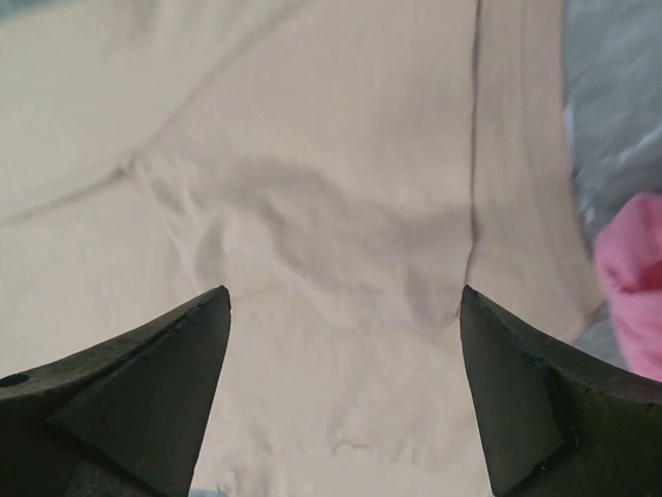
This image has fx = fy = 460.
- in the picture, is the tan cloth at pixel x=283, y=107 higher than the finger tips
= yes
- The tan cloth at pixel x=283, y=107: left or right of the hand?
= left
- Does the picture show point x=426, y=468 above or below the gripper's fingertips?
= below
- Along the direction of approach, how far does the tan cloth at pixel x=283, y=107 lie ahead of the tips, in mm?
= 134
